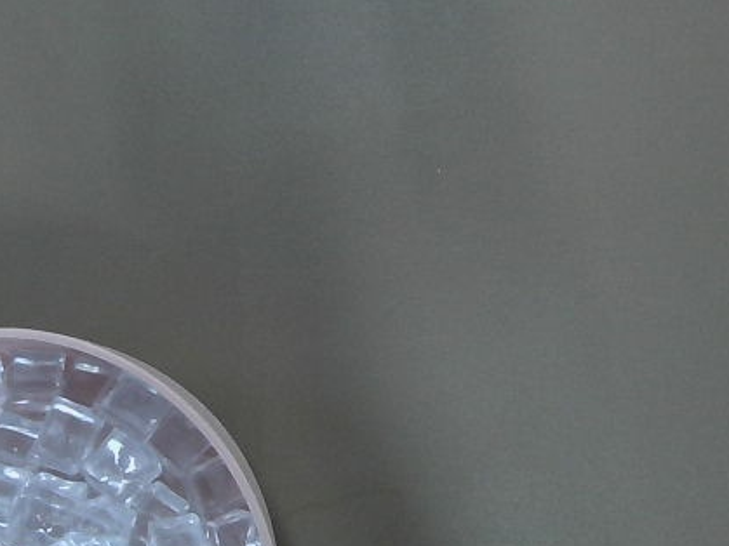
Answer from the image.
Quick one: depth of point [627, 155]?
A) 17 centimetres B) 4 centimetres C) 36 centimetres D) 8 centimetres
C
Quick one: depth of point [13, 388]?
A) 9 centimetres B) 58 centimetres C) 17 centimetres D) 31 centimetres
D
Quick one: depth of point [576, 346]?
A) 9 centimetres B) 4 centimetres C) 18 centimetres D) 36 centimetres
D
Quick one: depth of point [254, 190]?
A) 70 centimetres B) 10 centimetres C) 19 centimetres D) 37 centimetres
D
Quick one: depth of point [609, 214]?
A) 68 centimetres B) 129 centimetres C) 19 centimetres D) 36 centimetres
D
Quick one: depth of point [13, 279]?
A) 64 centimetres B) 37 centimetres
B
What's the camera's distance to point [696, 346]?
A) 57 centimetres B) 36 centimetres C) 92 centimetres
B
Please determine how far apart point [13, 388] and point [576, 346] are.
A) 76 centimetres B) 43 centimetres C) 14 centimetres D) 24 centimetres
D
